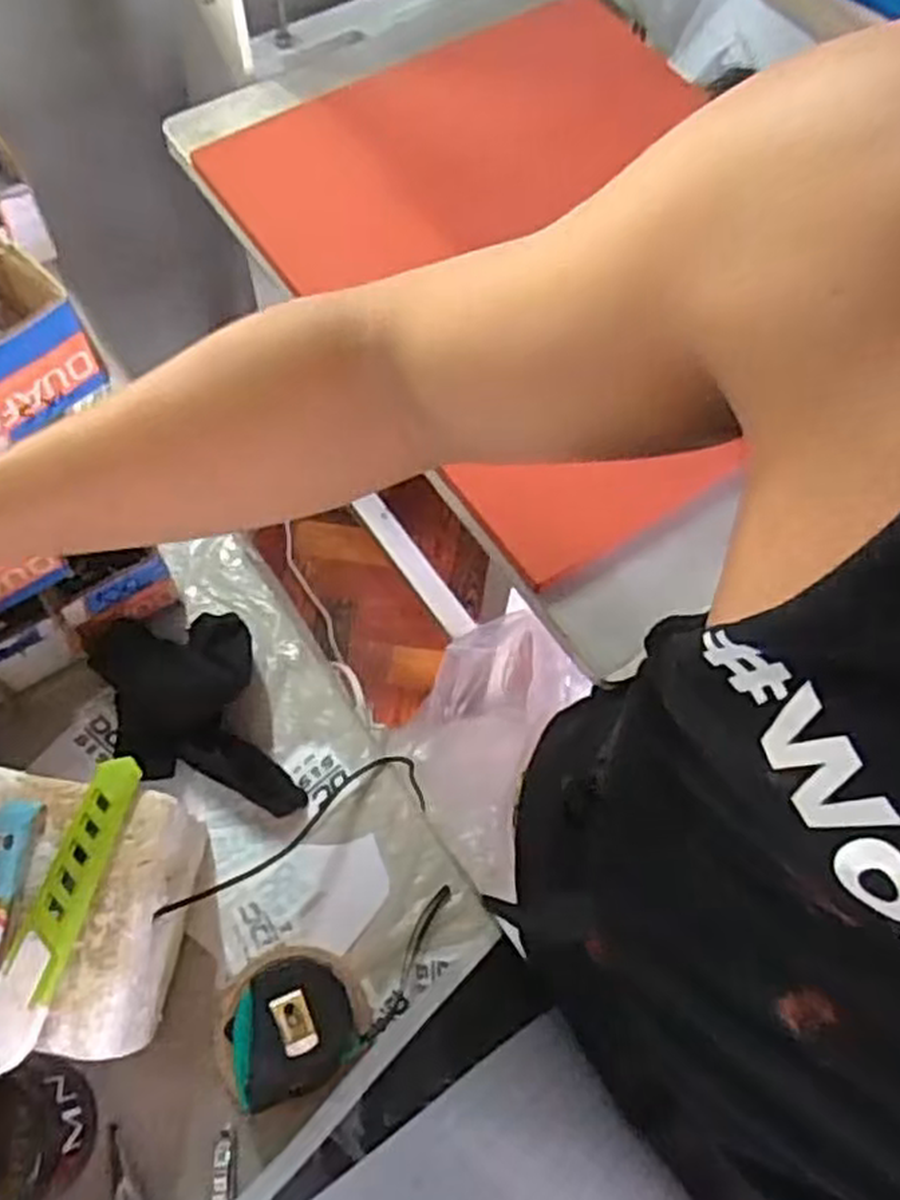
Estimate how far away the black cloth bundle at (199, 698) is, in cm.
60.5
